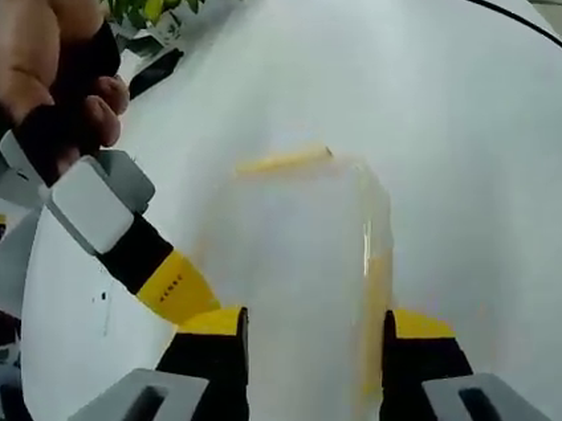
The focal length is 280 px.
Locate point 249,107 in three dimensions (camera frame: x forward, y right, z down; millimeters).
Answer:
(306, -38, -117)

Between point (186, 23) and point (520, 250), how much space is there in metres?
0.672

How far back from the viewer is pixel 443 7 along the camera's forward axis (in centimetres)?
23.4

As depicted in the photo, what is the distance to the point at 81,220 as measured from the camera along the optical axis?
85 millimetres

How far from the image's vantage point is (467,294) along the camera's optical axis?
144 millimetres

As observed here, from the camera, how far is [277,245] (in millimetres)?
222

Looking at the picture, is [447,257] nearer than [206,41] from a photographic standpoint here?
Yes

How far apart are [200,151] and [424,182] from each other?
245mm

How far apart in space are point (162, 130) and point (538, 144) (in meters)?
0.458

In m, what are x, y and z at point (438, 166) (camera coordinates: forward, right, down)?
(0.182, 0.115, -0.031)

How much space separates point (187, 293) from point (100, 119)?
10.3cm

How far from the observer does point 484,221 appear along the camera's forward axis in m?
0.152

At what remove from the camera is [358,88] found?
0.800 feet

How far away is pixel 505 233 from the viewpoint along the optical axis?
142 mm

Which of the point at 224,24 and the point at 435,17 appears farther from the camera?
the point at 224,24

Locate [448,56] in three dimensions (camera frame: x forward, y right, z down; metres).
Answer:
(0.208, 0.162, -0.150)

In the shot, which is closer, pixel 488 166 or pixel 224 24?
pixel 488 166

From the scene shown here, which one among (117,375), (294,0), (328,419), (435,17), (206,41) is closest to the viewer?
(328,419)

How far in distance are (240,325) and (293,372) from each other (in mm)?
110

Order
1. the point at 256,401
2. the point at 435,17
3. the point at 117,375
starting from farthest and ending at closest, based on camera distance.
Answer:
the point at 117,375
the point at 435,17
the point at 256,401

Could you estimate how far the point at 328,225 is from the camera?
0.209m

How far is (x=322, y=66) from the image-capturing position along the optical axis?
10.95 inches

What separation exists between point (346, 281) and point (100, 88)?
202 millimetres
